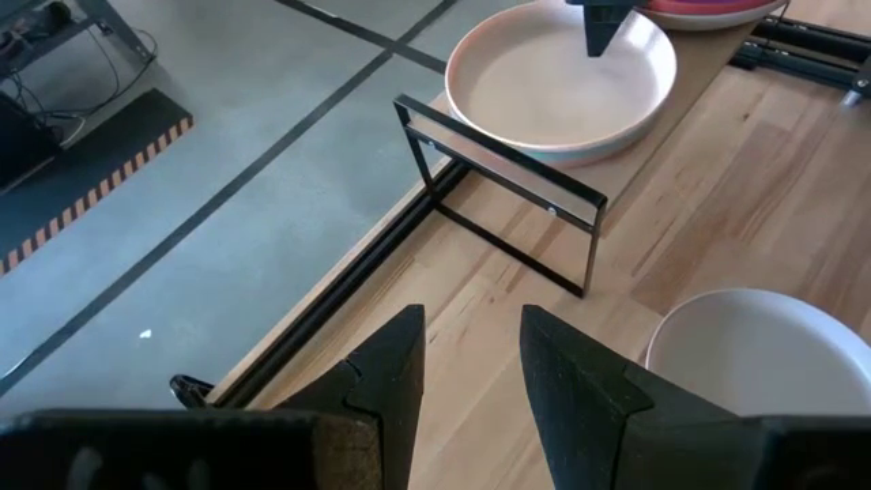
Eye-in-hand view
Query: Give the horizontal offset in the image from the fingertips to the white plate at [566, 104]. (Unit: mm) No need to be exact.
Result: 102 millimeters to the right
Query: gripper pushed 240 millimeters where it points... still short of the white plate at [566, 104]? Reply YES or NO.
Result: YES
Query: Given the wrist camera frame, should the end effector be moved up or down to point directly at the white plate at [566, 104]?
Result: up
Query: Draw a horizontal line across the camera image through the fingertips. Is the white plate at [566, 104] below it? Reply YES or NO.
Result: NO
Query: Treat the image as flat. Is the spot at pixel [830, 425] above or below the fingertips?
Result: below
